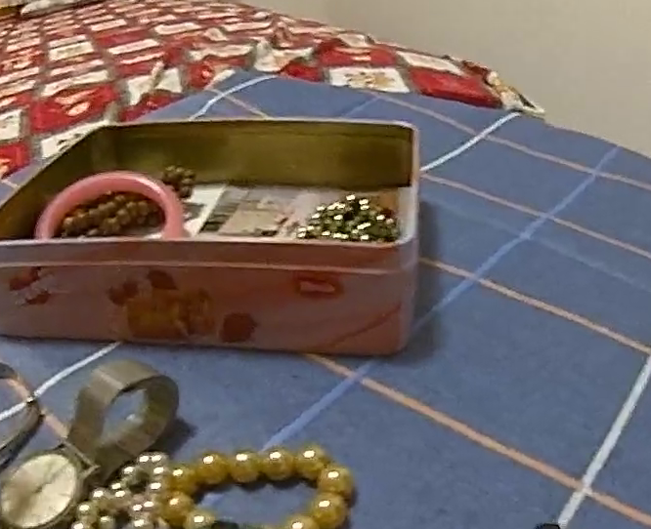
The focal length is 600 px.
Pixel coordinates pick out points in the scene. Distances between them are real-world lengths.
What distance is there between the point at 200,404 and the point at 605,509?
0.146m

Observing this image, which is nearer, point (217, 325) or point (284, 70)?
point (217, 325)

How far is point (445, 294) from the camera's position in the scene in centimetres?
27.1

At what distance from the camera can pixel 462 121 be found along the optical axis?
45.9 centimetres

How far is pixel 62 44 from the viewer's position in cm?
104.7

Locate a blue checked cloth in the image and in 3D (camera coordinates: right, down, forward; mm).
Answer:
[594,325], at (120, 24, 248)

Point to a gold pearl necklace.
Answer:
(301, 471)

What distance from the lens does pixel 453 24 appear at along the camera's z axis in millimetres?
1897

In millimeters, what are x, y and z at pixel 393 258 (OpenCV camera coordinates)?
(24, -2, 213)

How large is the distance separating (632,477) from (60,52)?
3.489ft

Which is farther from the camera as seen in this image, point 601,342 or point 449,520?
point 601,342

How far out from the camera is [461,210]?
0.344 meters

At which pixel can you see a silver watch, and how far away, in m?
(42, 491), 0.162 m

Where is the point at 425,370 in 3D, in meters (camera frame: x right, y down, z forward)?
(0.038, 0.040, 0.225)

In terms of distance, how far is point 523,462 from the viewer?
18.4cm

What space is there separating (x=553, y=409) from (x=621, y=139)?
1.461m

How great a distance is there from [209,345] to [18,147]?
1.209 ft

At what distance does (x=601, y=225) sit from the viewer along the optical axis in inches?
12.97

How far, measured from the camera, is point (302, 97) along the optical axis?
48.1 centimetres
